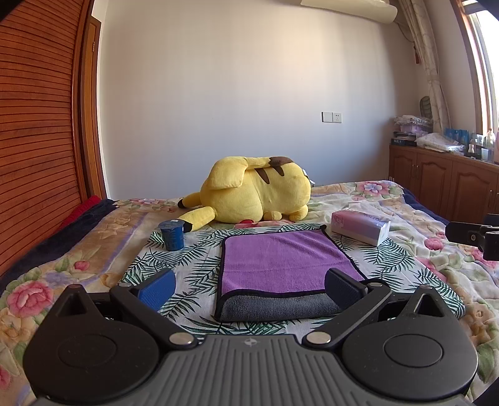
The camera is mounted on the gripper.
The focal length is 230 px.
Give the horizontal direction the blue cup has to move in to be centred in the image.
right

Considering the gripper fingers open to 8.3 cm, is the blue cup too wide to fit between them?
No

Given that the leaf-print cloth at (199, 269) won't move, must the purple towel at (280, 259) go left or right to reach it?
left

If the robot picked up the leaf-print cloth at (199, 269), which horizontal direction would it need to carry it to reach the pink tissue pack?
right

